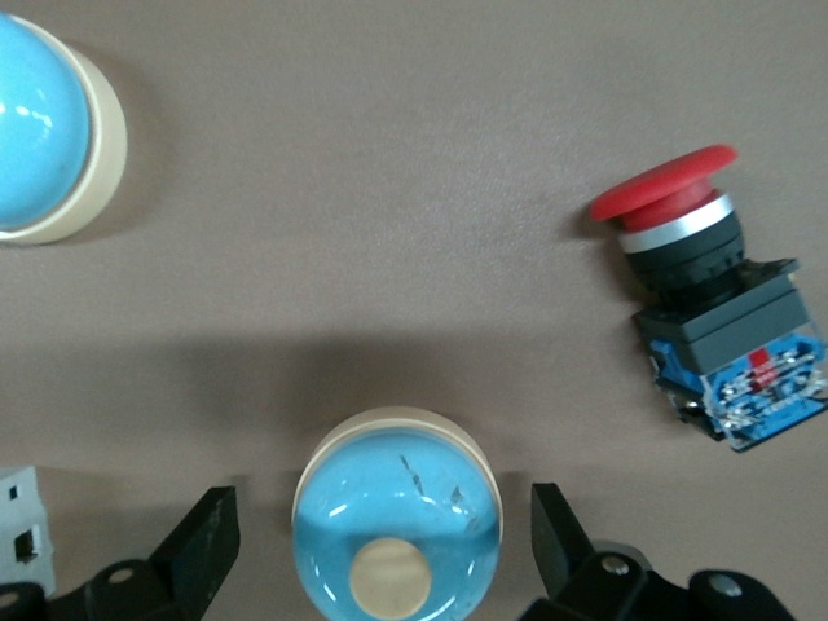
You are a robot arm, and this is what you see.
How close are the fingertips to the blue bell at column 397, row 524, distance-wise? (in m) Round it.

Approximately 0.04 meters

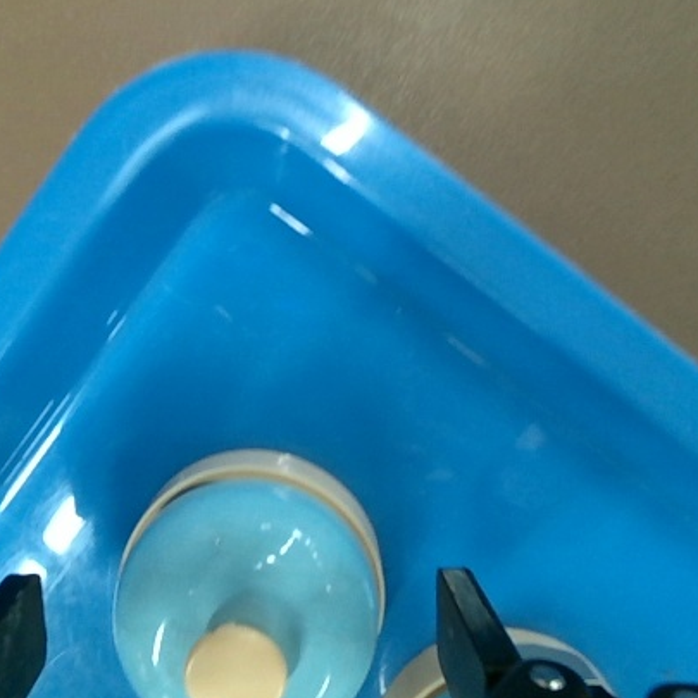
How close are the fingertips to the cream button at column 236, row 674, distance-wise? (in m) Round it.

Approximately 0.03 meters

